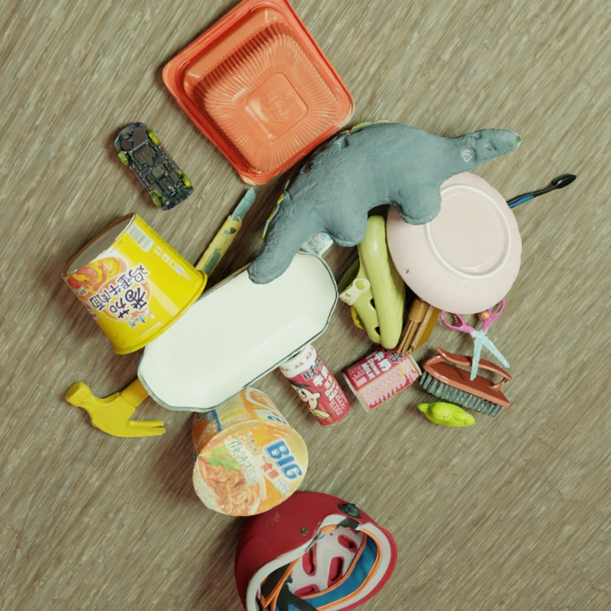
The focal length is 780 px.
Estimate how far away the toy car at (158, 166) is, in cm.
87.8
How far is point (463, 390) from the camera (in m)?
1.093
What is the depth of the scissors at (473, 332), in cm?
109.7
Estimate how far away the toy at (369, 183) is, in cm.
90.5
